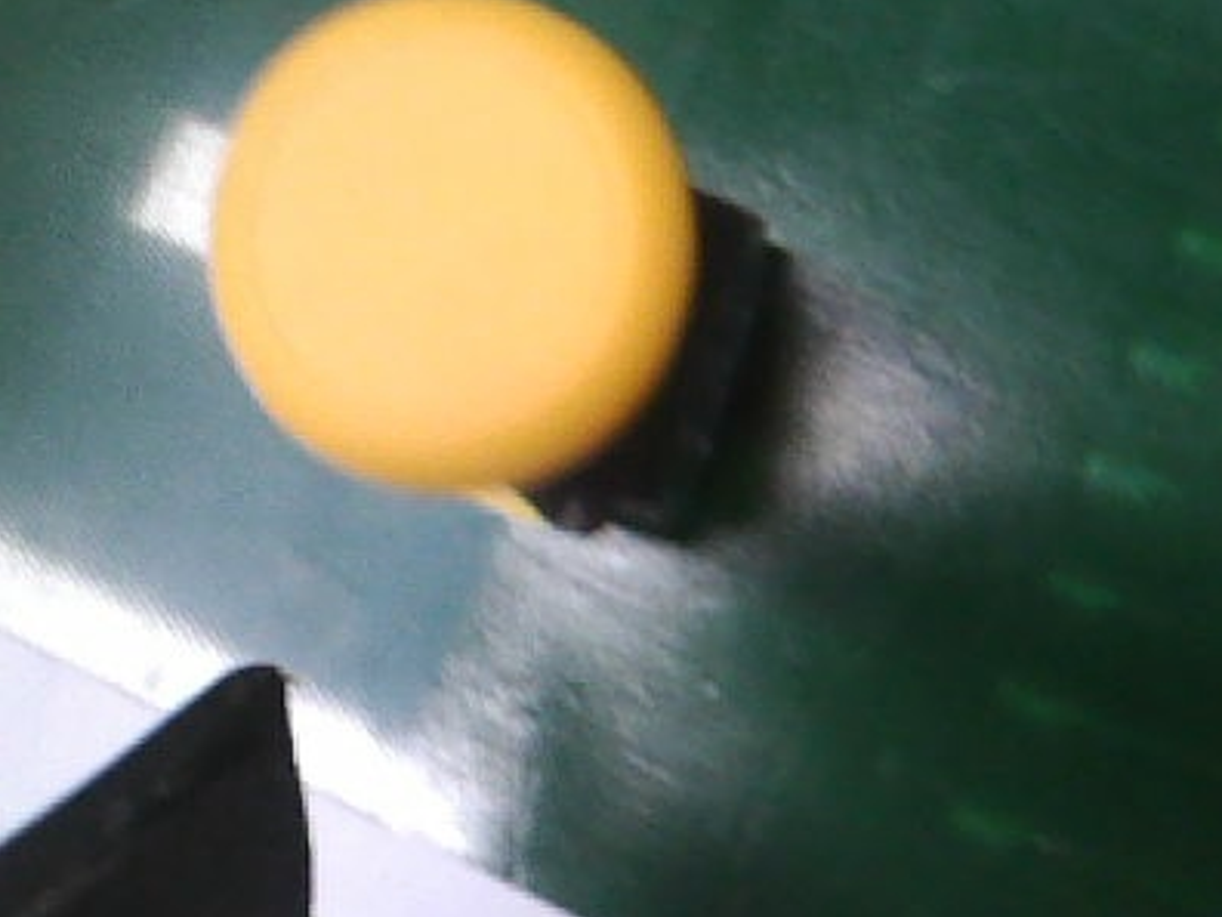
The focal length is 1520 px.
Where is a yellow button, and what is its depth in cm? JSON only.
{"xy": [455, 233], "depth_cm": 10.3}
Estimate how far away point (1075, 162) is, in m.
0.186
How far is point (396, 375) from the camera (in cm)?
10.2
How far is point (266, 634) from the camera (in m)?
0.188
